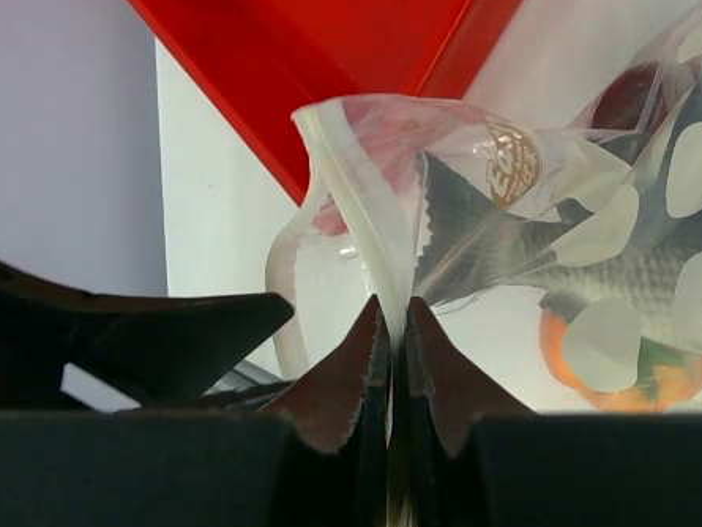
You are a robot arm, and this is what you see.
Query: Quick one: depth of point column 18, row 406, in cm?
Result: 23.1
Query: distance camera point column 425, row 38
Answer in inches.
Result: 16.0
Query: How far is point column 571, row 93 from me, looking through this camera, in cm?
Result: 34.5
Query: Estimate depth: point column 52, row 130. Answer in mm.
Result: 644
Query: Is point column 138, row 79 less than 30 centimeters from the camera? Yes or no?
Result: No.
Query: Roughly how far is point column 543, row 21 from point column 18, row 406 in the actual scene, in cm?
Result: 32.2
